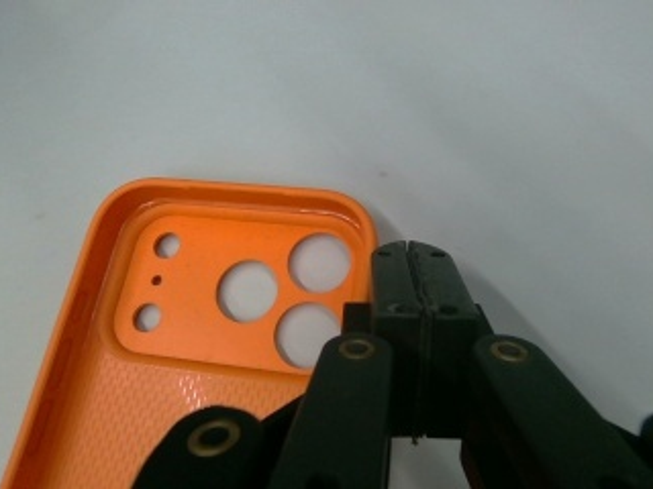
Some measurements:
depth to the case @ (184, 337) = 4.8 inches
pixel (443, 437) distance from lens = 2.8 inches
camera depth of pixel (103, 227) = 5.1 inches
